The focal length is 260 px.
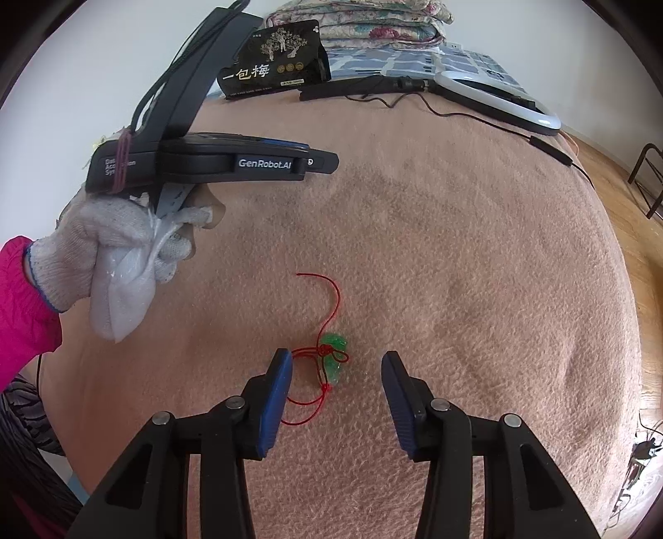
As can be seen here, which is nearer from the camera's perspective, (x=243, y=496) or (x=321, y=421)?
(x=243, y=496)

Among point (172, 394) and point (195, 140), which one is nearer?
point (195, 140)

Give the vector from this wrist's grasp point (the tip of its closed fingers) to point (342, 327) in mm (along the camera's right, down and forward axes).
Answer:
(4, -13, 20)

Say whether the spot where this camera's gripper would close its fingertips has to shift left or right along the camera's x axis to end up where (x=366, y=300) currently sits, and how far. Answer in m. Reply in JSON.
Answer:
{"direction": "right", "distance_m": 0.019}

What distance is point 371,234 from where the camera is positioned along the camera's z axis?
0.177 metres

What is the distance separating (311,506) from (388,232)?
0.183 metres

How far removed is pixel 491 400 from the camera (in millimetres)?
113

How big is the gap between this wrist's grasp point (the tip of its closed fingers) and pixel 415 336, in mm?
48

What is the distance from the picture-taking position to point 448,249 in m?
0.163

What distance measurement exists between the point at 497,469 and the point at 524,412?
0.087 m

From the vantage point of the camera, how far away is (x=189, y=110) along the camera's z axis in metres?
0.085

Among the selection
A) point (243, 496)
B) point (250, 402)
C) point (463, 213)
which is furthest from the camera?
point (463, 213)

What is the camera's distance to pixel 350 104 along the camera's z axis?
0.307 metres

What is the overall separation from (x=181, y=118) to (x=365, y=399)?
0.563ft

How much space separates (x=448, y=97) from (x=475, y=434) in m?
0.448

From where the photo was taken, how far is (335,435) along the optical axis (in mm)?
120

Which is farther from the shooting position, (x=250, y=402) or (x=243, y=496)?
(x=250, y=402)

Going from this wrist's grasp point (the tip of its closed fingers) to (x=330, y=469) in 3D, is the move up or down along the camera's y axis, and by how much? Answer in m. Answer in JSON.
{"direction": "down", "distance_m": 0.060}

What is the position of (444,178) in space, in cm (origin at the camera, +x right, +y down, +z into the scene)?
(9.9, -9.9, 19.9)

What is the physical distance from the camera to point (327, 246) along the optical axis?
0.178 m

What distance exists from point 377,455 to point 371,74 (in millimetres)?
663

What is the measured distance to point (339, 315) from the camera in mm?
153

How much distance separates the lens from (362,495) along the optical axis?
10.1cm

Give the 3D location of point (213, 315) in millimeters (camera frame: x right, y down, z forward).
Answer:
(-85, 19, 165)

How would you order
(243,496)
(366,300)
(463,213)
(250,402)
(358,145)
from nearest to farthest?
(243,496)
(250,402)
(366,300)
(463,213)
(358,145)

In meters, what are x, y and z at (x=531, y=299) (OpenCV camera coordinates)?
(0.135, 0.007, 0.136)

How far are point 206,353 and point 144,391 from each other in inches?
2.75
